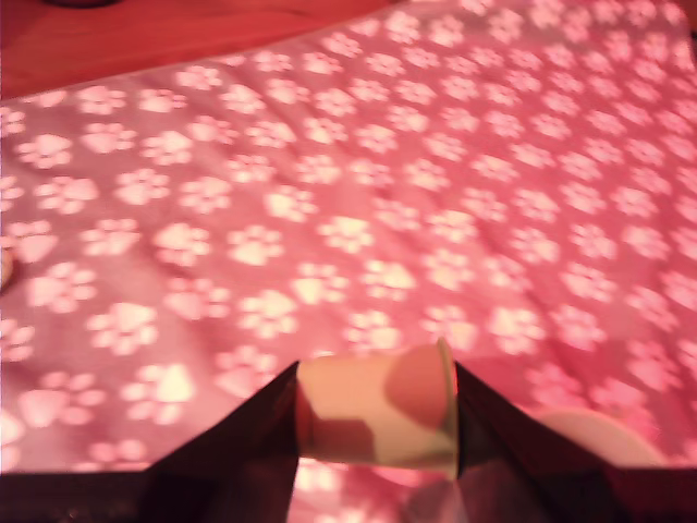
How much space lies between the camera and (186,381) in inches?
10.02

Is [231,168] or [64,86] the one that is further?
[64,86]

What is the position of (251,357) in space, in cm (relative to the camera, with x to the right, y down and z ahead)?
(-5.5, 5.1, 26.9)

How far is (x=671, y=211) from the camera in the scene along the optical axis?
0.397 meters

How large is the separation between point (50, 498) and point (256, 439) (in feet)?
0.120

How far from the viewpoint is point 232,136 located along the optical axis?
37.0cm

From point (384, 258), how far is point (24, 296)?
0.686ft

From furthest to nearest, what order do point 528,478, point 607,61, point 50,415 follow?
point 607,61 > point 50,415 > point 528,478

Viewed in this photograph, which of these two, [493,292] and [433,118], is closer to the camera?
[493,292]

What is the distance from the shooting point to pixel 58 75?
38.3cm

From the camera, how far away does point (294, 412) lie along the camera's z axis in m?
0.109

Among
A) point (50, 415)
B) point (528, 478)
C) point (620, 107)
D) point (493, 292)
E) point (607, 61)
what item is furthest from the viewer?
point (607, 61)

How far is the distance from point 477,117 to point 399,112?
0.072 meters

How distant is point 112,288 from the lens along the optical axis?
0.280 m

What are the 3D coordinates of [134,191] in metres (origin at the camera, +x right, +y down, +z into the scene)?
(-0.143, -0.049, 0.325)

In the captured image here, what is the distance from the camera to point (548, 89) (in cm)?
47.7

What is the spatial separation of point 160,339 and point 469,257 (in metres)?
0.201

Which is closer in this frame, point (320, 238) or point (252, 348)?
point (252, 348)

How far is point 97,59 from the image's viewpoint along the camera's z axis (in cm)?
40.2

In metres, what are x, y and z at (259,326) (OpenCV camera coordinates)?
(-0.053, 0.035, 0.281)

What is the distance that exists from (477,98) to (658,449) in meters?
0.316

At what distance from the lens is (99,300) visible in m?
0.275

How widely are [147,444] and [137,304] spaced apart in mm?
78
